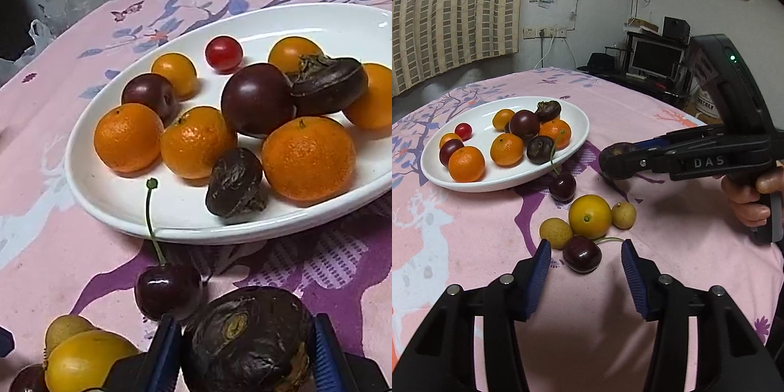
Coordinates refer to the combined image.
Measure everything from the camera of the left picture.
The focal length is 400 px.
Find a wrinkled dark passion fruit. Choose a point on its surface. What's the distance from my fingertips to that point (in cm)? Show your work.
Where the fingertips would meet: pixel (249, 334), depth: about 12.9 cm
Wrinkled dark passion fruit: pixel (248, 349), depth: about 10.3 cm
Ahead = object depth - fingertip depth = 10.3 - 12.9 = -2.6 cm
Right of the fingertips: about -0.1 cm
Down from the fingertips: about -0.3 cm
Total distance = sqrt(ahead^2 + right^2 + down^2) = sqrt((-2.6)^2 + (-0.1)^2 + (-0.3)^2) = 2.6 cm
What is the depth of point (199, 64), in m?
0.322
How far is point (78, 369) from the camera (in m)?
0.130
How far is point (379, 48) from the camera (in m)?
0.260
